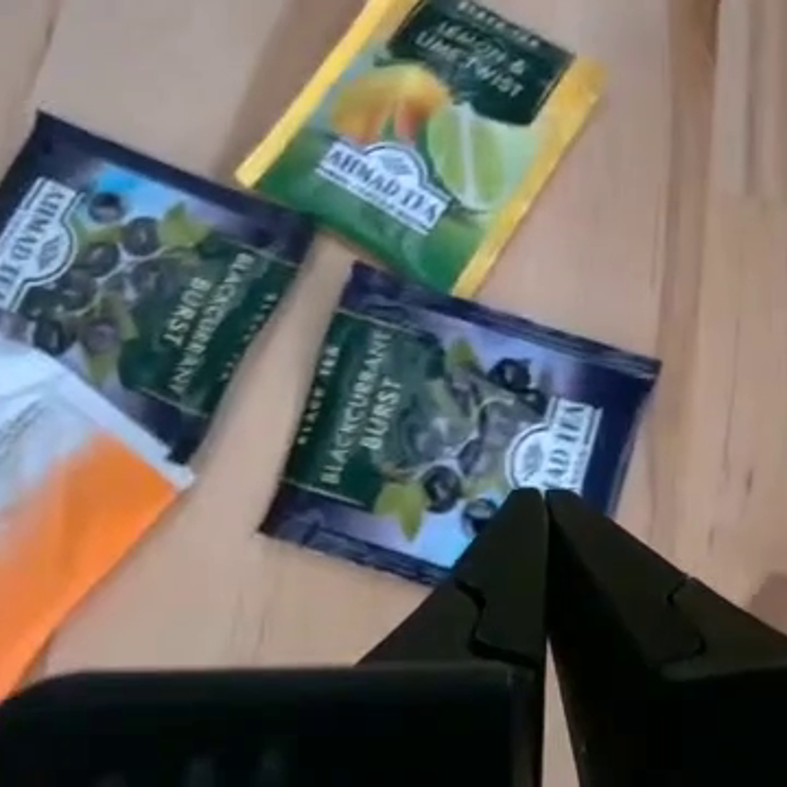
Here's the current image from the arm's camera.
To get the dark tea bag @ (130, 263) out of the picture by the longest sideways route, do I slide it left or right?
Right.
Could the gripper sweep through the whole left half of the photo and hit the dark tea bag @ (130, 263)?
Yes.
